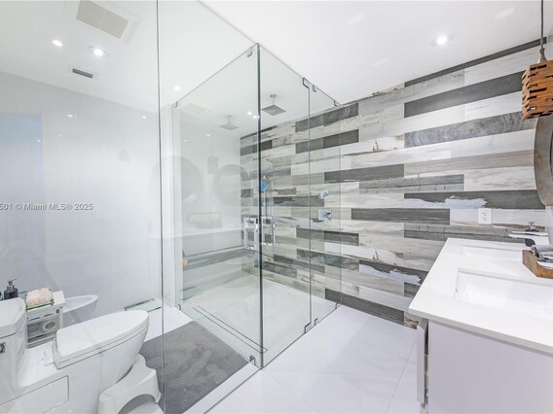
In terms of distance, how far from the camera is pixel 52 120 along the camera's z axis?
4.89 feet

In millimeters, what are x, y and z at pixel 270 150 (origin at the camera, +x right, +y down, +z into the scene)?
(-83, -787, 3087)

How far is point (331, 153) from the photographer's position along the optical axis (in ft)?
9.02

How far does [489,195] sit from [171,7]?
108 inches

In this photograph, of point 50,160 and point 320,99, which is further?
point 320,99

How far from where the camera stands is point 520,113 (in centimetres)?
165

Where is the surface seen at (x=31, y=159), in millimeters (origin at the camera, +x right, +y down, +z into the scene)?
(-1521, -294, 1412)

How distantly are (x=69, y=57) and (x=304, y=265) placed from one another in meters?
2.88

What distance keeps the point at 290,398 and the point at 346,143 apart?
2.45m

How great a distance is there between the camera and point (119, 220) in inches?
76.8

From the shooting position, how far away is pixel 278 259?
3074 millimetres

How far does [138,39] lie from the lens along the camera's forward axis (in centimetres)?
165

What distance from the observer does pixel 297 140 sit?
9.70ft

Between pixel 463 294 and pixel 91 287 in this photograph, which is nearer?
pixel 463 294

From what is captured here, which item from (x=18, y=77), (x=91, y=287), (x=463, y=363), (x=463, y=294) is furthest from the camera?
(x=91, y=287)

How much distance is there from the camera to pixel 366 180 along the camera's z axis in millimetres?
2451

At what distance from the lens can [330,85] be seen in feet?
7.52

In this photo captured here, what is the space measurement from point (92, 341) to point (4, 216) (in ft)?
2.79

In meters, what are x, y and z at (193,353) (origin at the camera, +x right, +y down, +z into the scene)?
(-0.70, 1.23, 1.88)

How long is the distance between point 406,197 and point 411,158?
0.38 m

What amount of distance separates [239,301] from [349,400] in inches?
50.6

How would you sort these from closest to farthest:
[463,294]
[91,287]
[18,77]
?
[463,294]
[18,77]
[91,287]

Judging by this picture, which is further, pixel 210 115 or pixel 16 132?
pixel 210 115
